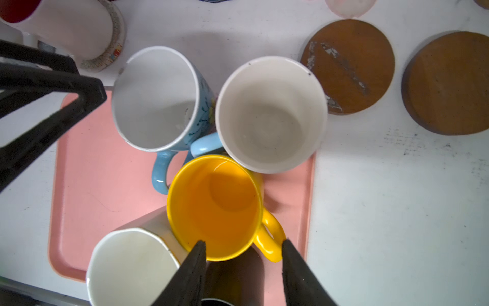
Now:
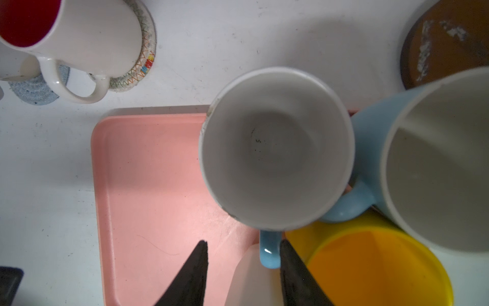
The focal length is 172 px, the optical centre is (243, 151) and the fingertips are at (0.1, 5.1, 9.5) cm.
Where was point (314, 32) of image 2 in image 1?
[240, 42]
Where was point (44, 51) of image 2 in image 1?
[27, 28]
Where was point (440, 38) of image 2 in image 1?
[321, 54]
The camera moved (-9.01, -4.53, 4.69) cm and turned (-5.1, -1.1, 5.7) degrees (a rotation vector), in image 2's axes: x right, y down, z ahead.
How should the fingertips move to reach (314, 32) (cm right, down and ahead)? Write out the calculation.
Match in image 1: (240, 42)
Lens distortion: small
Without the rotation = (240, 42) rotated by (5.1, 1.1, -5.7) degrees = (231, 20)
Disparity in x = 231 - 314 = -83 px
Pixels from centre = 231 - 243 = -12 px
Depth = (focal length * move right - pixels from centre * move ahead) / disparity = (172 * (-9.01) - (-12) * 4.69) / (-83) = (-1549.72 - (-56.28)) / (-83) = -1493.44 / (-83) = 18.0 cm
Right of the camera ~ 7.5 cm
Down from the camera ~ -11.6 cm
From the fingertips = (right, down, depth) - fingertips = (7.5, -11.6, 18.0) - (0.1, 5.1, 9.5) = (7.4, -16.7, 8.5) cm
Would the fingertips close on that exact spot? no
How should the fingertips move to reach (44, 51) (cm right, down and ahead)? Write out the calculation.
Match in image 1: (27, 28)
Lens distortion: small
Without the rotation = (27, 28) rotated by (5.1, 1.1, -5.7) degrees = (10, 30)
Disparity in x = 10 - 44 = -34 px
Pixels from centre = 10 - 243 = -233 px
Depth = (focal length * move right - pixels from centre * move ahead) / disparity = (172 * (-9.01) - (-233) * 4.69) / (-34) = (-1549.72 - (-1092.77)) / (-34) = -456.95 / (-34) = 13.4 cm
Right of the camera ~ -15.6 cm
Down from the camera ~ -7.2 cm
From the fingertips = (right, down, depth) - fingertips = (-15.6, -7.2, 13.4) - (0.1, 5.1, 9.5) = (-15.7, -12.3, 3.9) cm
Would the fingertips close on that exact spot? no
